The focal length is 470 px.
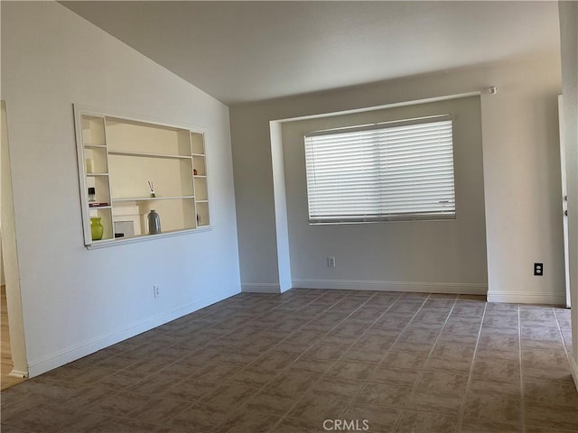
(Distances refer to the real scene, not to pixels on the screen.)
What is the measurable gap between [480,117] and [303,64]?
75.6 inches

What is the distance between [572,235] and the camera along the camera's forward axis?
9.02ft

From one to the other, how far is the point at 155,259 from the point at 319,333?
1.75 m

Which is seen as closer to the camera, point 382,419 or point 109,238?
point 382,419

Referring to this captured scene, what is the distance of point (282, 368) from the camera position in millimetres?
3221

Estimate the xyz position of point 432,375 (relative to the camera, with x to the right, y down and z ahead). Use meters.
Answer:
(0.90, 1.00, 2.92)

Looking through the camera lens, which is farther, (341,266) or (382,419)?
(341,266)

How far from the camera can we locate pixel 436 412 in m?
2.45

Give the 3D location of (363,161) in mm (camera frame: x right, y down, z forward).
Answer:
(874, -652, 5473)

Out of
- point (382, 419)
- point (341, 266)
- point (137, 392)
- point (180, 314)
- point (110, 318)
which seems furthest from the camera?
point (341, 266)

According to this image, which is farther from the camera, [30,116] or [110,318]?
[110,318]

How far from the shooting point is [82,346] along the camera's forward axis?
3709mm

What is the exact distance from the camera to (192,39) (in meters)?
4.10

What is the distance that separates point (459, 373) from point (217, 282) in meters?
3.18

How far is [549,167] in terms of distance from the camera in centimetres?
437

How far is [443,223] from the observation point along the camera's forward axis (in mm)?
5094

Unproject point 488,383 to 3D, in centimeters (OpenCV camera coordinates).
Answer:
(117, 99, 275)

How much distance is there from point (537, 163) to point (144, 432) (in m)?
4.02

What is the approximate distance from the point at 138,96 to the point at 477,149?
11.3 feet

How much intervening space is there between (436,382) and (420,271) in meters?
2.54

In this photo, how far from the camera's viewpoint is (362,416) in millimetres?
2463

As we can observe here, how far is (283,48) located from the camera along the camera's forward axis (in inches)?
166

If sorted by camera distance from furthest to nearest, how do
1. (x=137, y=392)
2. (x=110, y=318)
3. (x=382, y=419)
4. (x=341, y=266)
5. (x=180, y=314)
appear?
(x=341, y=266) > (x=180, y=314) > (x=110, y=318) > (x=137, y=392) > (x=382, y=419)
